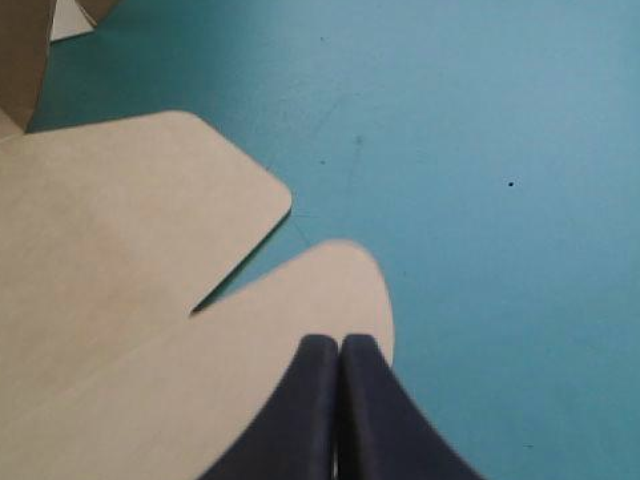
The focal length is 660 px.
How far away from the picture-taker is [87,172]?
1.256 feet

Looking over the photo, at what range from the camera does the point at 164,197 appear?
379 millimetres

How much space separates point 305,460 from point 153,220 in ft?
0.989

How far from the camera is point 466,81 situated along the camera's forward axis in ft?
1.707

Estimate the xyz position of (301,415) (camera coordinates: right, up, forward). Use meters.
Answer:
(-0.002, -0.024, 0.090)

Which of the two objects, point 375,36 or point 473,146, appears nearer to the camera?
point 473,146

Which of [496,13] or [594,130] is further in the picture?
[496,13]

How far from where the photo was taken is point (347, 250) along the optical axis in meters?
0.371

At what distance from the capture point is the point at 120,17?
1.761 feet

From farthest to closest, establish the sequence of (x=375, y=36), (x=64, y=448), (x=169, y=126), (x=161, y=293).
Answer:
(x=375, y=36)
(x=169, y=126)
(x=161, y=293)
(x=64, y=448)

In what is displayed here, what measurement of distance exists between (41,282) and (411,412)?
0.274 metres

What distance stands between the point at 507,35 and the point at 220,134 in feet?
1.002

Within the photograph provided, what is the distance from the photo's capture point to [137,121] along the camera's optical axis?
42.8 cm

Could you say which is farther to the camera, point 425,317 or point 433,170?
point 433,170

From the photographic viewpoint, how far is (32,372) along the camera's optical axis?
289 millimetres

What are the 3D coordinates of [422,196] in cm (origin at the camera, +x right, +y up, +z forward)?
(6.5, 2.8, 41.4)

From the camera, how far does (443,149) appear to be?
45.3cm

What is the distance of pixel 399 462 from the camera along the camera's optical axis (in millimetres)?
79

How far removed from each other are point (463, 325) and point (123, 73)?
0.307 metres

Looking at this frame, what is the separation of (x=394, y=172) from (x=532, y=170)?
0.318 feet

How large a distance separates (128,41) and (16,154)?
0.556ft

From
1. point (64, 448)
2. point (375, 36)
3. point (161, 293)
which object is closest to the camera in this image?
point (64, 448)

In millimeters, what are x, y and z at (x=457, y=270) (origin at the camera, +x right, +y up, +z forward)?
(77, -17, 370)
